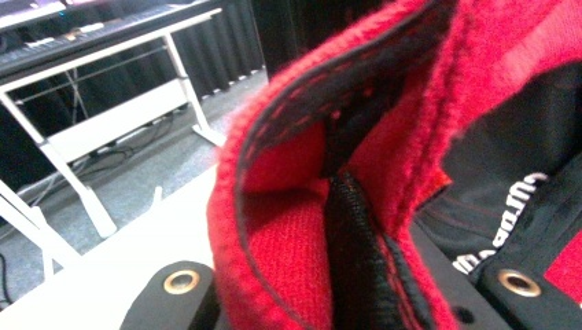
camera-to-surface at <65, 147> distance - 1.42 m.
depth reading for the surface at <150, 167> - 1.76 m.
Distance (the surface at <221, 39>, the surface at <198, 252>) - 2.16 m.
